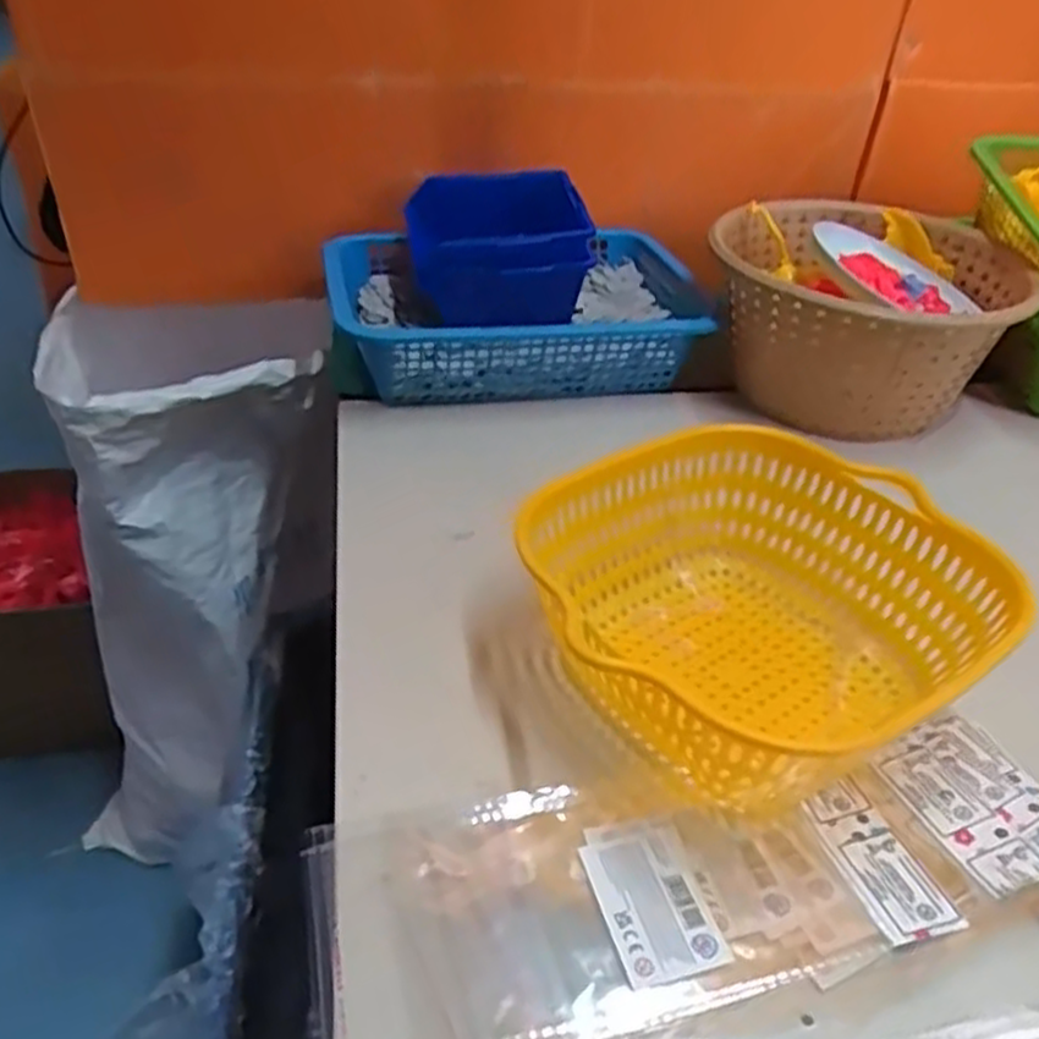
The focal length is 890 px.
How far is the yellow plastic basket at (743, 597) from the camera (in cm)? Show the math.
Endpoints: (586, 698), (919, 483)
Physical span ~ 18.7 cm
Span in the image = sqrt((919 - 586)**2 + (698 - 483)**2) = 396 px
Depth = focal length * physical span / span in the image = 890 * 18.7 / 396 = 42.0 cm
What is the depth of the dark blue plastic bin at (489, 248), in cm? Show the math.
Endpoints: (408, 248), (595, 248)
Physical span ~ 14.4 cm
Span in the image = 595 - 408 = 187 px
Depth = focal length * physical span / span in the image = 890 * 14.4 / 187 = 68.5 cm
